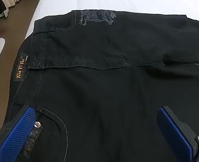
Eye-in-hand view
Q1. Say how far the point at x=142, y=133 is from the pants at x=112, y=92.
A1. Roughly 93 millimetres.

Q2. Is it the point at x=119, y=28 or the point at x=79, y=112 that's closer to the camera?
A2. The point at x=79, y=112.

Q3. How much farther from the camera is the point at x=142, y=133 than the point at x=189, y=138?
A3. Roughly 154 millimetres.

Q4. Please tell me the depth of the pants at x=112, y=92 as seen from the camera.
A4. Roughly 266 millimetres.

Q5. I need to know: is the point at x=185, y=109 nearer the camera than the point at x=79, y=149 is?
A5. No.

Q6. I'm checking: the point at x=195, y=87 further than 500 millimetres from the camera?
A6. No.

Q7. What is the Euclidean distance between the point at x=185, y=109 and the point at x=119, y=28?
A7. Roughly 260 millimetres.

